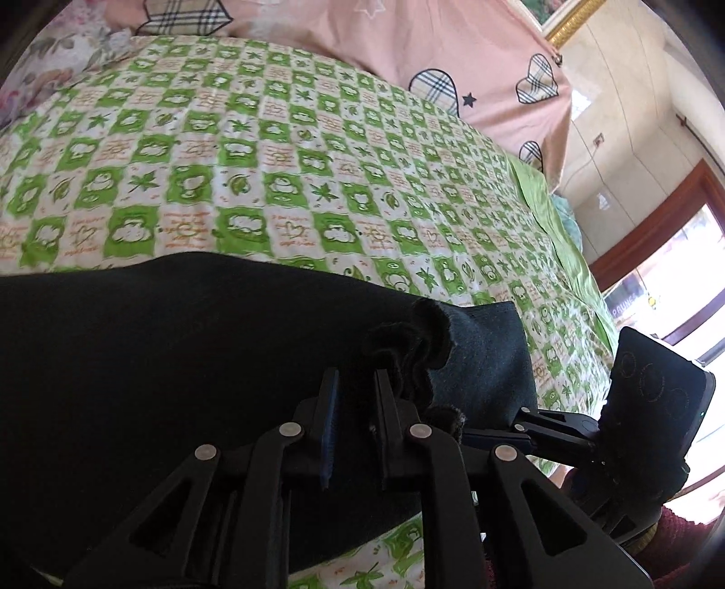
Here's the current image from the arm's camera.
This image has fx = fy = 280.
Find how much deeper the point at (x=567, y=223) is than the bed seen at (x=272, y=159) in this image. In centimeters, please.
105.0 centimeters behind.

The point at (x=471, y=442) — depth in centimeters?
It's roughly 13.3 centimeters from the lens.

Nearer to camera: the point at (x=224, y=173), or the point at (x=464, y=458)?
Going with the point at (x=464, y=458).

What distance separates the point at (x=514, y=177) from the camera in centimeters?
59.4 centimeters.

Taking depth into account, what's the distance between the bed seen at (x=272, y=159) and the point at (x=514, y=177) in centimeters?
Somewhere around 64.5 centimeters.

If you measured straight from the point at (x=224, y=173) to the point at (x=464, y=458) with a ruler, what would you get in centimeters?
I'd say 24.2 centimeters.

